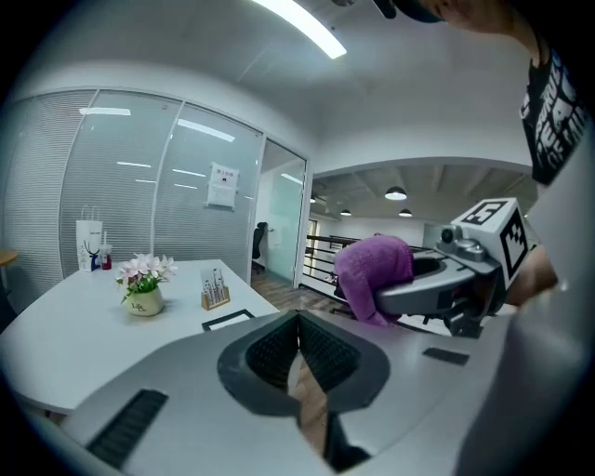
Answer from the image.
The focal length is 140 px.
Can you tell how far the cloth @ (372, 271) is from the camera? 11.4 cm.
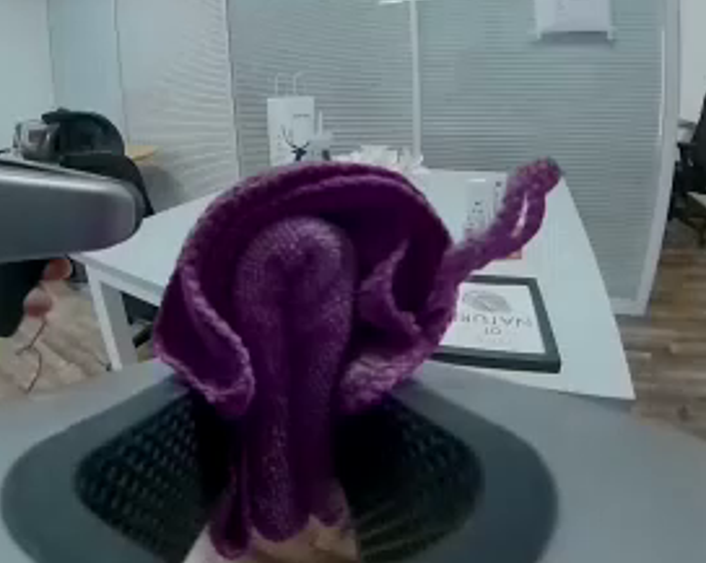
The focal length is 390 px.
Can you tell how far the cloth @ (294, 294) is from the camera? 8.6 cm.
